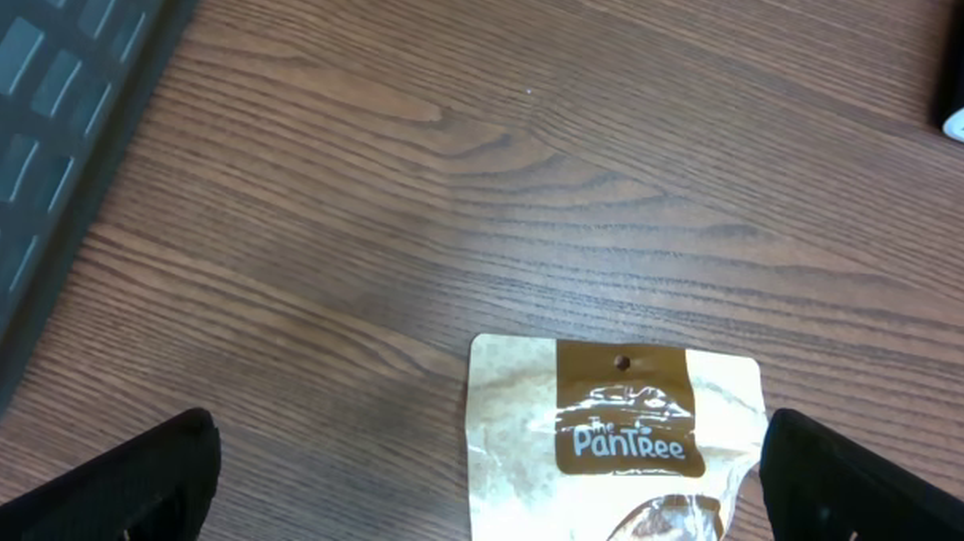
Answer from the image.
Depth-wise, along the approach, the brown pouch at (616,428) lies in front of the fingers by 11.4 cm.
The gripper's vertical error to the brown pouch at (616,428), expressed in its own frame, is 11.0 cm down.
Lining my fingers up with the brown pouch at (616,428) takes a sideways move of 6.5 cm right.
